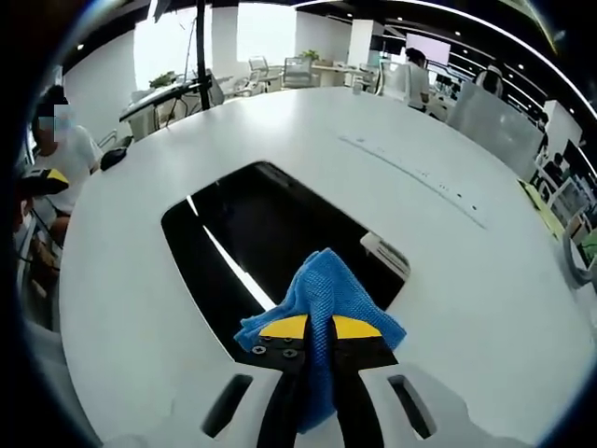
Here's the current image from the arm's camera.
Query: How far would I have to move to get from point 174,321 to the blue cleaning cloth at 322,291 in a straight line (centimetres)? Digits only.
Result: 12.9
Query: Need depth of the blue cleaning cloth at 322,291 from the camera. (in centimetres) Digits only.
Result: 11.9
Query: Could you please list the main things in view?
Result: Cloth, gripper, black glossy panel, table, chairs, people, plants
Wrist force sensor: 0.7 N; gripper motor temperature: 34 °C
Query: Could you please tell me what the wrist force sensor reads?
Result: The wrist force sensor reads 0.7 N.
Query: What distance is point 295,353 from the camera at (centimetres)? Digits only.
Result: 7.1
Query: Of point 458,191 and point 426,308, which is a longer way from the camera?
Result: point 458,191
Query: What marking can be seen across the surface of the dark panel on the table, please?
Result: A bright white streak of reflected light
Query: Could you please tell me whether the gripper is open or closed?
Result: The gripper is closed on a blue cloth.
